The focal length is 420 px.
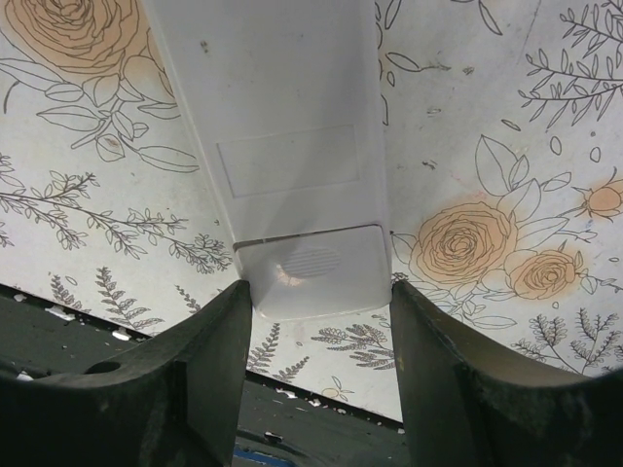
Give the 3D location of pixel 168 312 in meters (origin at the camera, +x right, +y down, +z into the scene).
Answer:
(-0.060, 0.033, 0.177)

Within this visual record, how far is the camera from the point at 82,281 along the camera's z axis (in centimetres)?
16.7

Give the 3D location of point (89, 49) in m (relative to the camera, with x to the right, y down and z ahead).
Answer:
(-0.062, -0.051, 0.119)

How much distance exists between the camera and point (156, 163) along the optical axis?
13.9 centimetres

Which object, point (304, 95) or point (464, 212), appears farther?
point (464, 212)

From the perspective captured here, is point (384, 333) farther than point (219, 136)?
Yes

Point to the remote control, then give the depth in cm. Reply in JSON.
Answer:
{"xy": [286, 127], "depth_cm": 11.9}

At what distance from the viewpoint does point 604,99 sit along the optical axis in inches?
5.10

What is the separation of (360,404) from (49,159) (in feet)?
0.583

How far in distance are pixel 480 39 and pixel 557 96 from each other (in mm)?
33

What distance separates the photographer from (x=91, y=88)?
0.410 ft

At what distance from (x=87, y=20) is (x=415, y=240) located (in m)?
0.125

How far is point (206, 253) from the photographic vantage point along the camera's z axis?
160 millimetres

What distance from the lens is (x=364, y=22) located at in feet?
0.351

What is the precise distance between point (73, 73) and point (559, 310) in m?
0.205

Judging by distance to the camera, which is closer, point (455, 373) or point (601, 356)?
point (455, 373)

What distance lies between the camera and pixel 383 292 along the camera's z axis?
0.481 ft

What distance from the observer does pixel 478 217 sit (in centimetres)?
15.4
